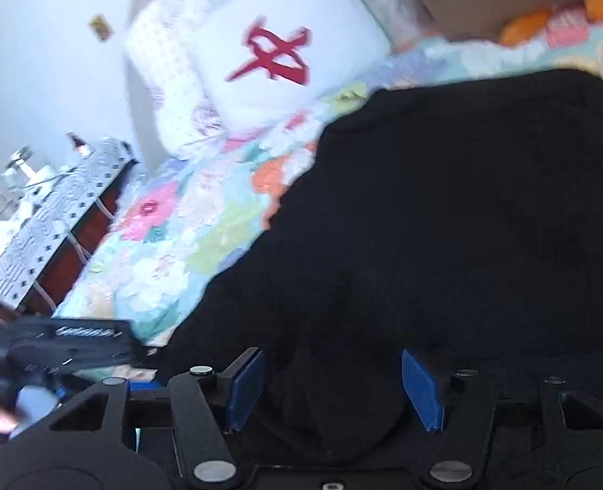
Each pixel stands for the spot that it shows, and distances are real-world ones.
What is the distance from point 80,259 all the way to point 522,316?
1.31 metres

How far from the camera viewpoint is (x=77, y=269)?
1.17 metres

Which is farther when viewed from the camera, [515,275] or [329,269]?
[329,269]

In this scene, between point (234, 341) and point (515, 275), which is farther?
point (234, 341)

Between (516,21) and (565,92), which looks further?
(516,21)

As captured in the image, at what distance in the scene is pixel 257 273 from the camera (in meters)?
0.35

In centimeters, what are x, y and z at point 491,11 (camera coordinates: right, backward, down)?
(23.2, -40.1, -30.1)

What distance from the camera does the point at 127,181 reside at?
1.38 meters

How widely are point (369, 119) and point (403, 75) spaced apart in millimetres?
124

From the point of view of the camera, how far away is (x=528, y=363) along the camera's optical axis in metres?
0.16

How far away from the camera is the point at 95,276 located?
2.160 ft

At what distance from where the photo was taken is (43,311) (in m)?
1.05

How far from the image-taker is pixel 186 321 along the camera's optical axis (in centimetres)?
36.8

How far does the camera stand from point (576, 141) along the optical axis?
0.23 metres

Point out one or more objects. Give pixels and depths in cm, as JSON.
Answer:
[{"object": "cluttered bedside stand", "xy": [57, 194], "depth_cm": 115.4}, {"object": "garment", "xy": [470, 216], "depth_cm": 25.4}]

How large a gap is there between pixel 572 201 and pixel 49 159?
5.790ft

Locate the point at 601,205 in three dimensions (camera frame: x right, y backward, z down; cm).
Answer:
(18.1, -19.3, -2.7)

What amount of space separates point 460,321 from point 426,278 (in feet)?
0.14
